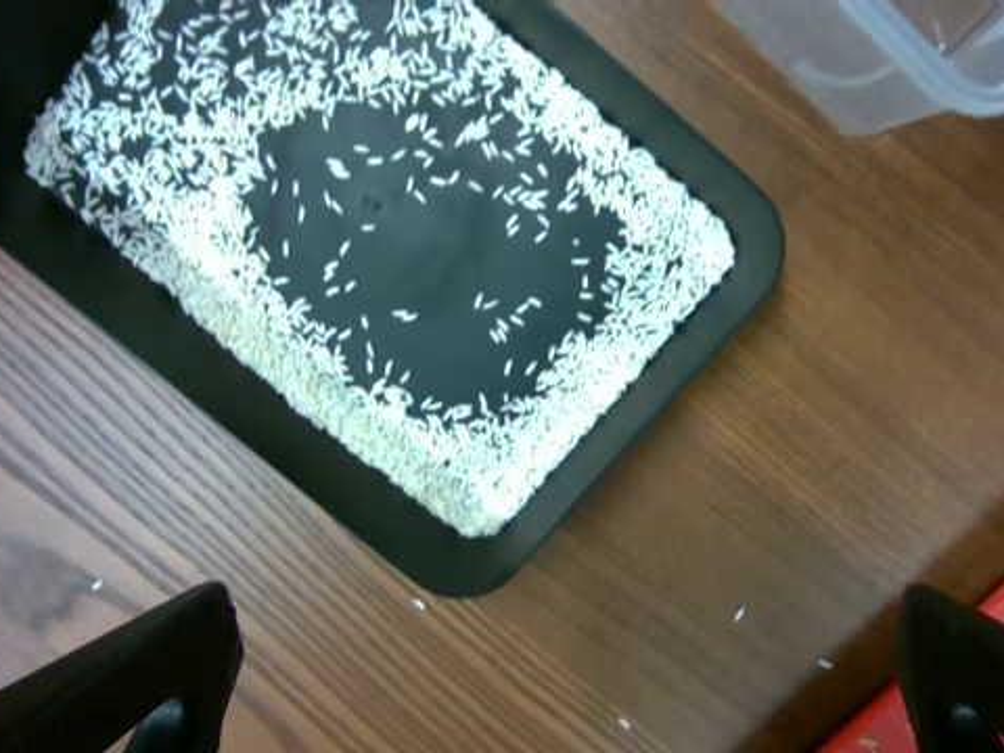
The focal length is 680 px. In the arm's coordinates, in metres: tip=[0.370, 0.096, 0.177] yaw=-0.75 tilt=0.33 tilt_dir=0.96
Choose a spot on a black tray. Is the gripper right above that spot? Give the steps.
Black tray: at (11, 44)
Going straight down, the gripper lands at: (590, 402)
Gap right in the image ≈ -0.215 m
Gap up in the image ≈ 0.132 m
Image right, in the arm's axes = (cos(yaw), sin(yaw)) = (cos(-0.75), sin(-0.75)) = (0.732, -0.682)
Image up, in the arm's axes = (-sin(yaw), cos(yaw)) = (0.682, 0.732)
Move = gap right × image right + gap up × image up = -0.215 × (0.732, -0.682) + 0.132 × (0.682, 0.732) = (-0.067, 0.243) m
Goal = tip + move = (0.370, 0.096) + (-0.067, 0.243) = (0.303, 0.339) m
Length of the move = √((-0.067)² + 0.243²) = 0.252 m
Lined up (within 0.02 m)? 0.252 ≥ 0.02, so no
